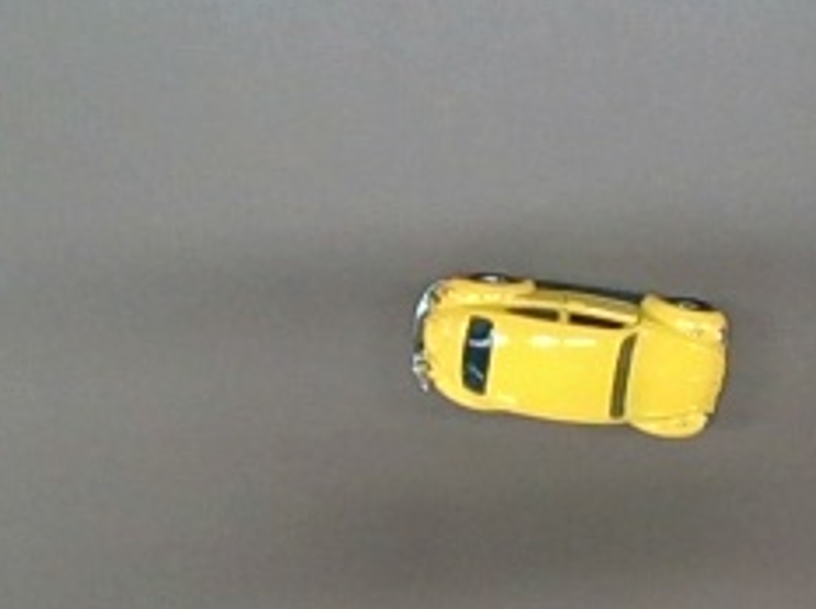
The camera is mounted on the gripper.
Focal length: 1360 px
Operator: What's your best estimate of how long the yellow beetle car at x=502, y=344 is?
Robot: Approx. 10.6 centimeters
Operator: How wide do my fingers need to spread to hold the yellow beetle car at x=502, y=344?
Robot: Approx. 4.5 centimeters
